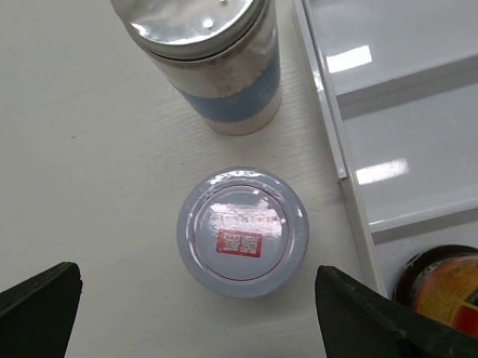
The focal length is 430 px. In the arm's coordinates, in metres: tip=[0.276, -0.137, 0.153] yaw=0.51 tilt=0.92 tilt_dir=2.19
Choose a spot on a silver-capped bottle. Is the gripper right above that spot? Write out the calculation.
Silver-capped bottle: at (200, 17)
Going straight down, the gripper lands at: (215, 265)
Gap right in the image: about 0.003 m
Gap up in the image: about 0.088 m
Image right, in the arm's axes = (cos(yaw), sin(yaw)) = (cos(0.51), sin(0.51)) = (0.873, 0.488)
Image up, in the arm's axes = (-sin(yaw), cos(yaw)) = (-0.488, 0.873)
Move = gap right * image right + gap up * image up = 0.003 * (0.873, 0.488) + 0.088 * (-0.488, 0.873) = (-0.040, 0.078) m
Target = tip + move = (0.276, -0.137) + (-0.040, 0.078) = (0.236, -0.059) m
Distance to move = sqrt((-0.040)^2 + 0.078^2) = 0.088 m
Lined up (within 0.02 m)? 0.088 >= 0.02, so no
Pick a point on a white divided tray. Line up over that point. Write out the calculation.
White divided tray: at (436, 57)
Going straight down, the gripper lands at: (215, 265)
Gap right in the image: about 0.126 m
Gap up in the image: about 0.124 m
Image right, in the arm's axes = (cos(yaw), sin(yaw)) = (cos(0.51), sin(0.51)) = (0.873, 0.488)
Image up, in the arm's axes = (-sin(yaw), cos(yaw)) = (-0.488, 0.873)
Move = gap right * image right + gap up * image up = 0.126 * (0.873, 0.488) + 0.124 * (-0.488, 0.873) = (0.049, 0.170) m
Target = tip + move = (0.276, -0.137) + (0.049, 0.170) = (0.325, 0.033) m
Distance to move = sqrt(0.049^2 + 0.170^2) = 0.177 m
Already lined up (within 0.02 m)? 0.177 >= 0.02, so no
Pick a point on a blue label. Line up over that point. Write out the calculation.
Blue label: at (246, 104)
Going straight down, the gripper lands at: (215, 265)
Gap right in the image: about 0.012 m
Gap up in the image: about 0.083 m
Image right, in the arm's axes = (cos(yaw), sin(yaw)) = (cos(0.51), sin(0.51)) = (0.873, 0.488)
Image up, in the arm's axes = (-sin(yaw), cos(yaw)) = (-0.488, 0.873)
Move = gap right * image right + gap up * image up = 0.012 * (0.873, 0.488) + 0.083 * (-0.488, 0.873) = (-0.030, 0.078) m
Target = tip + move = (0.276, -0.137) + (-0.030, 0.078) = (0.246, -0.059) m
Distance to move = sqrt((-0.030)^2 + 0.078^2) = 0.084 m
Already lined up (within 0.02 m)? 0.084 >= 0.02, so no
